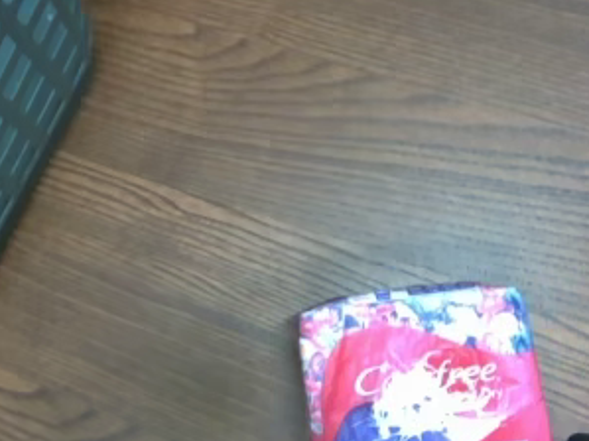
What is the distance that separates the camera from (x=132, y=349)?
0.43 m

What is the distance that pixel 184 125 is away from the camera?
0.46 m

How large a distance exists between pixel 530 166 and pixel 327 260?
0.485 feet

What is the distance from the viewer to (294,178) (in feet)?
1.48

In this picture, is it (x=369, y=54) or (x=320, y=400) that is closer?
(x=320, y=400)

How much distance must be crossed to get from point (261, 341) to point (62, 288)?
0.483ft

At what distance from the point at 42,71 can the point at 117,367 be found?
20.2 centimetres

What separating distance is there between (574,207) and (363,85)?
0.16 meters

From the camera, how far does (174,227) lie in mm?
447

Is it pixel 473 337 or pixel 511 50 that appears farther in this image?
pixel 511 50

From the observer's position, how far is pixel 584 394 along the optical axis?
0.42 meters

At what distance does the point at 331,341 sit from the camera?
1.225 feet

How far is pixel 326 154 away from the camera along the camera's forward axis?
454mm

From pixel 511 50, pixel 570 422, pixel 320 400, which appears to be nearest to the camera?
pixel 320 400

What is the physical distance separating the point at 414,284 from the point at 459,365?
0.08 metres

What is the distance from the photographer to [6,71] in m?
0.33

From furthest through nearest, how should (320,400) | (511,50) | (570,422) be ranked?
(511,50) > (570,422) > (320,400)

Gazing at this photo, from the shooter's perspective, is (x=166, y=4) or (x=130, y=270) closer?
(x=130, y=270)

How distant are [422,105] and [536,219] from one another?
0.11 meters

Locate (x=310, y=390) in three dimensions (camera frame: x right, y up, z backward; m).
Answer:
(0.008, -0.099, -0.375)

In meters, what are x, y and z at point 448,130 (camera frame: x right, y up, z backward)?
(0.102, 0.061, -0.456)

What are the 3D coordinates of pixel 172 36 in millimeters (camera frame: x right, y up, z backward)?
(-92, 137, -474)

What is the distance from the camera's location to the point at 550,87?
46.0cm
